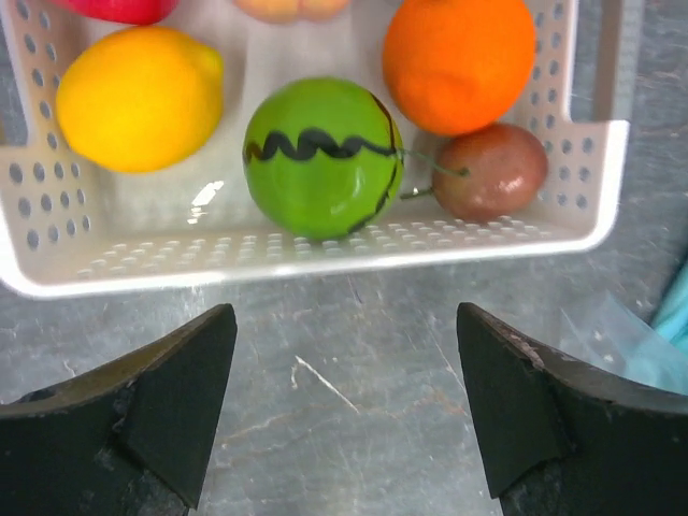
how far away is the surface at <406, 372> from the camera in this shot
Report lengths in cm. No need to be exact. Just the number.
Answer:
31
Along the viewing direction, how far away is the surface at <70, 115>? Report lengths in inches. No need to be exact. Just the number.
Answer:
8
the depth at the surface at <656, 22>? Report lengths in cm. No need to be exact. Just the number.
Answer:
28
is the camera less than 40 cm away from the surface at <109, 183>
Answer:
Yes.
